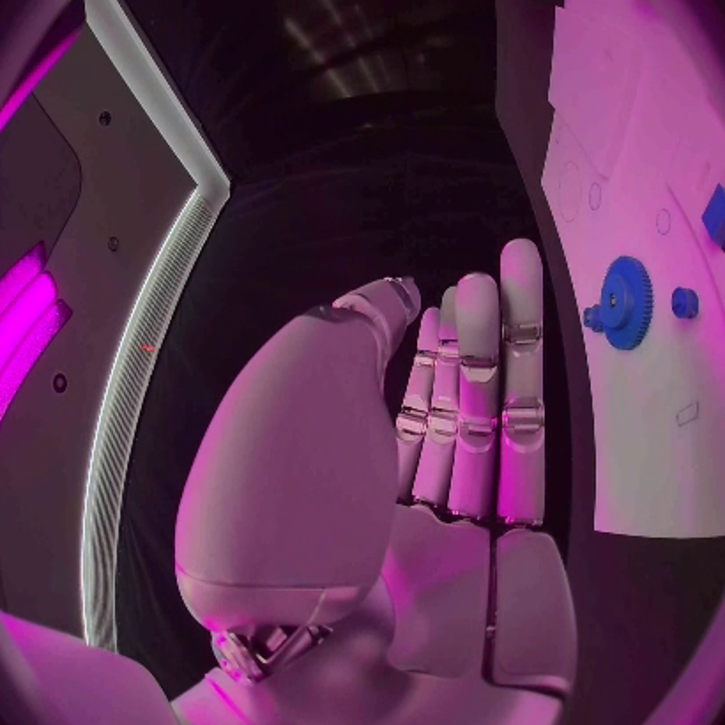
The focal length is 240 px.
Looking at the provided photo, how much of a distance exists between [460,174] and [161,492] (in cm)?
178.8

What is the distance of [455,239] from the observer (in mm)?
777

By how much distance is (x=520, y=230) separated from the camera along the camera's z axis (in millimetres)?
710

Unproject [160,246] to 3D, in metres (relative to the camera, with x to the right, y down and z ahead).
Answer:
(-1.241, -0.572, 1.106)

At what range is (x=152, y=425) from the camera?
3.218ft

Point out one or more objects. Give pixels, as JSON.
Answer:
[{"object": "gear", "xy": [621, 301]}]

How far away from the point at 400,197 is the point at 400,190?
3.8 cm

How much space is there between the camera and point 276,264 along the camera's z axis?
993 mm

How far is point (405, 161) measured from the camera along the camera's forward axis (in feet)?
3.14

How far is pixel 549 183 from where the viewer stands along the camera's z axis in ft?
0.93

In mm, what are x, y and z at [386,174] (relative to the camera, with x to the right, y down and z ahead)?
(108, -684, 966)

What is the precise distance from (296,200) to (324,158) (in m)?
0.28

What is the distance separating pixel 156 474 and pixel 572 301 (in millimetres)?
1549

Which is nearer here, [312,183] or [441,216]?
[441,216]

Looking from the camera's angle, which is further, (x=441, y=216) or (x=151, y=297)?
(x=151, y=297)

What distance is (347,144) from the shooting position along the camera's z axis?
112.3 centimetres

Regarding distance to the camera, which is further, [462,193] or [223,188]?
[223,188]

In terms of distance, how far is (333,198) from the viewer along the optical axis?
3.319 feet
